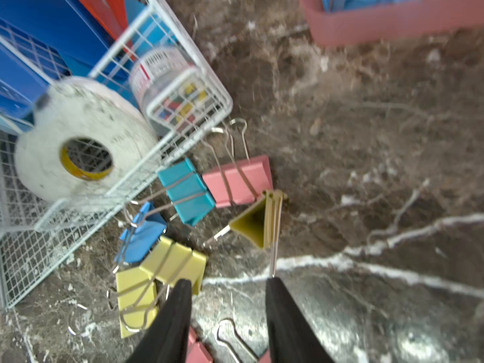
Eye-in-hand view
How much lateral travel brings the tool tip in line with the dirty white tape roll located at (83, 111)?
Left 4 inches.
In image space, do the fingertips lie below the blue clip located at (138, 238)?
Yes.
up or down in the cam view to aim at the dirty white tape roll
Up.
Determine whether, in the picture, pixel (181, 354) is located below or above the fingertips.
Below.
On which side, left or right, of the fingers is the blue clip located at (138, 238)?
Left.
